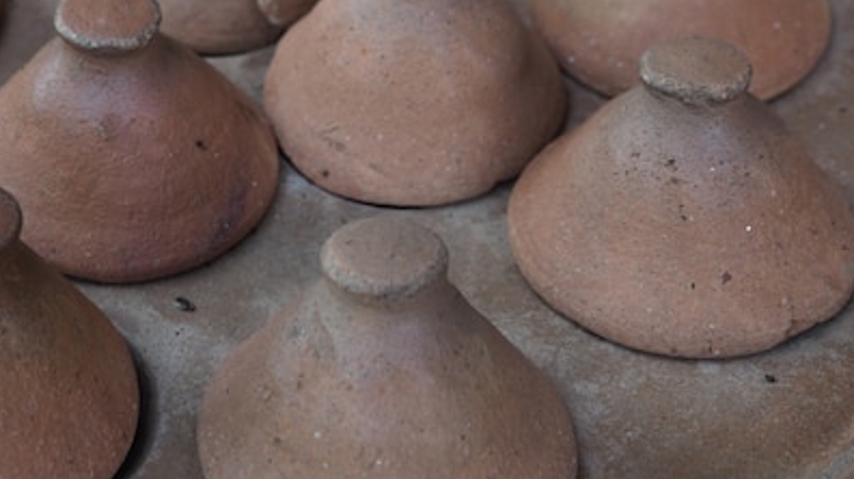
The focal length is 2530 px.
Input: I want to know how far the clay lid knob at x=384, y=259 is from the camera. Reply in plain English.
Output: Depth: 57.8 centimeters.
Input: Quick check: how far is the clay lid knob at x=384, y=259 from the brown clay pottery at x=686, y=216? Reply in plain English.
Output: I get 8.8 centimeters.
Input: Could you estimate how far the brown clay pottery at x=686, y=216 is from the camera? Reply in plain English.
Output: Its depth is about 62.1 centimeters.
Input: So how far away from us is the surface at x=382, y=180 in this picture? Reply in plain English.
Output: Roughly 66.5 centimeters.
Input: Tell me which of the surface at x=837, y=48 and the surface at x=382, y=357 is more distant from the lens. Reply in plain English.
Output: That would be the surface at x=837, y=48.
